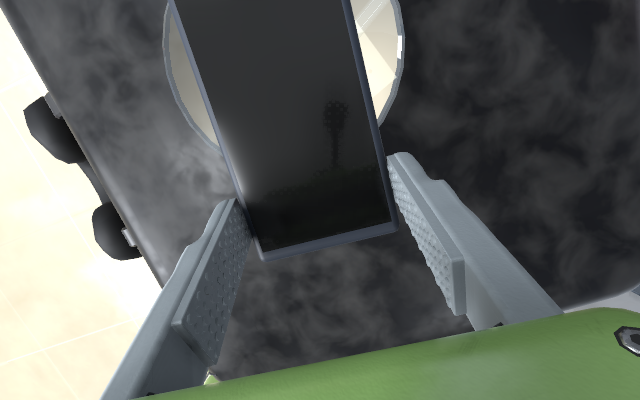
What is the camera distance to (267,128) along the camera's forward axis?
12.8 centimetres

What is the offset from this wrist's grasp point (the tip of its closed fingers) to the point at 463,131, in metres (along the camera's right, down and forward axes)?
(0.141, -0.062, 0.135)

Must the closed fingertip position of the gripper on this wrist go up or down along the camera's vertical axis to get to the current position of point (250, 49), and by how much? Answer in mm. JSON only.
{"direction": "up", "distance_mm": 57}

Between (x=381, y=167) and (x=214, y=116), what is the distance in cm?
7.7

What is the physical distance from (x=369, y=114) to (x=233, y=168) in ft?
0.214

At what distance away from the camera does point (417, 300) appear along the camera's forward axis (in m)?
0.330

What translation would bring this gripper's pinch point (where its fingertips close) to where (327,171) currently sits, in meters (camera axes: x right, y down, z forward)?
(0.006, -0.008, -0.015)

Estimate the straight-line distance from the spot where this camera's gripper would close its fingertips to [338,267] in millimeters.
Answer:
197

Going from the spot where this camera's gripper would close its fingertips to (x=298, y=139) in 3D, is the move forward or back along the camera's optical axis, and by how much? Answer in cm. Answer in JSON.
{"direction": "back", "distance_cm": 1.8}

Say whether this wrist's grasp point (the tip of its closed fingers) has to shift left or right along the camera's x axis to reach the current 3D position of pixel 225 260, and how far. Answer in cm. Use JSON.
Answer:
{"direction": "left", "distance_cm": 3.4}

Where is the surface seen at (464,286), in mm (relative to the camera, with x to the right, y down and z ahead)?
(38, 23, 76)

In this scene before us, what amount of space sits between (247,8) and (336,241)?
0.347ft

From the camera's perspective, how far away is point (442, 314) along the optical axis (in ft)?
1.097

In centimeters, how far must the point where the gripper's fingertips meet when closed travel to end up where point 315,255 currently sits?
18.8

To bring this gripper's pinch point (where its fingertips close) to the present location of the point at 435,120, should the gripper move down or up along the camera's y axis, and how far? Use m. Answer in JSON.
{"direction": "up", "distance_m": 0.072}

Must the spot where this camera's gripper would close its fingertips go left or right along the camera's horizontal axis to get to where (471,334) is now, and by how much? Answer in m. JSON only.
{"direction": "right", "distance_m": 0.025}

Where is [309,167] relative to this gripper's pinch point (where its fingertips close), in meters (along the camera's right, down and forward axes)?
(-0.002, -0.010, -0.015)

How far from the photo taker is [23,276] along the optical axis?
44.29 inches

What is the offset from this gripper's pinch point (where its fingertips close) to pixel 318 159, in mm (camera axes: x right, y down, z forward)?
(2, -14, -16)

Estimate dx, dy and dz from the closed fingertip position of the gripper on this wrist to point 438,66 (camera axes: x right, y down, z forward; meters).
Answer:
(0.111, -0.118, 0.121)
